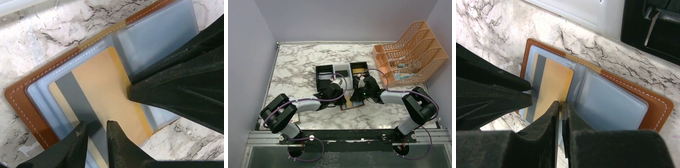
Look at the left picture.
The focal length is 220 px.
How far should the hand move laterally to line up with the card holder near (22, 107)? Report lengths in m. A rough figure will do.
Left by 0.05 m.
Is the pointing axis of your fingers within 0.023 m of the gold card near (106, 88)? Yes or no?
Yes.
